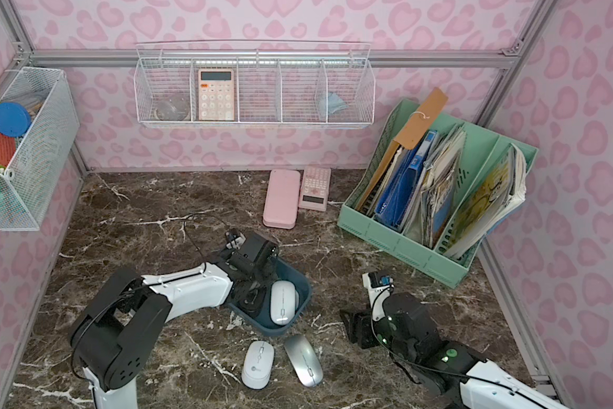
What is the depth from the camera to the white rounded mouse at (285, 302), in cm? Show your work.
Opposite edges: (285, 279), (285, 326)
Physical size ≈ 11.3 cm
Size in pixels = 326 - 279 = 47 px
Focal length ≈ 390 px
Depth = focal length × physical size / size in pixels = 390 × 11.3 / 47 = 93.8 cm
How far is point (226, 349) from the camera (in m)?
0.87
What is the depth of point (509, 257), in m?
1.04
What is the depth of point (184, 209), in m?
1.14
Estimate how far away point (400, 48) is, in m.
0.98
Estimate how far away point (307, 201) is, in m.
1.12
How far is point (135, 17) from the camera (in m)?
0.91
